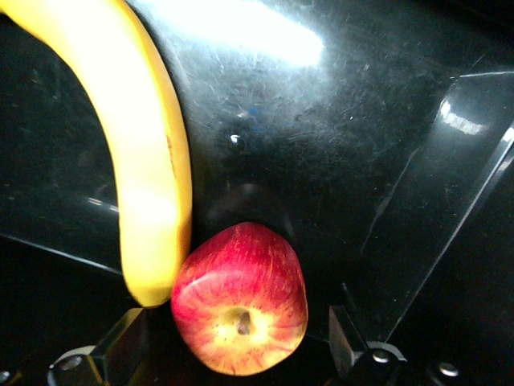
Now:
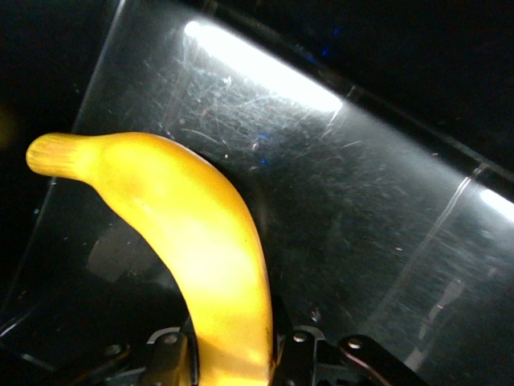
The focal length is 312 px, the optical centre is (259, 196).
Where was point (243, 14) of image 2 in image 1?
out of view
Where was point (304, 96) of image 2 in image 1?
out of view
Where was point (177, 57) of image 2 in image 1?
out of view
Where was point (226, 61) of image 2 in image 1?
out of view
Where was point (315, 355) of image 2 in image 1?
on the gripper
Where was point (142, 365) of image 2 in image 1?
on the gripper
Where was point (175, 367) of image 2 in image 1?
on the gripper
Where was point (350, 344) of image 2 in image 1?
on the gripper
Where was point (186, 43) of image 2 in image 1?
out of view
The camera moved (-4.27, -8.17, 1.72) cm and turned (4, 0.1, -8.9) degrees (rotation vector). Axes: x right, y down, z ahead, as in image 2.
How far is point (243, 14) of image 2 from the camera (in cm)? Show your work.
Same point in image 1: out of view, so can't triangulate
Estimated depth: about 13.0 cm
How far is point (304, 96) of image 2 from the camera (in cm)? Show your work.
Same point in image 1: out of view, so can't triangulate
Estimated depth: about 13.8 cm
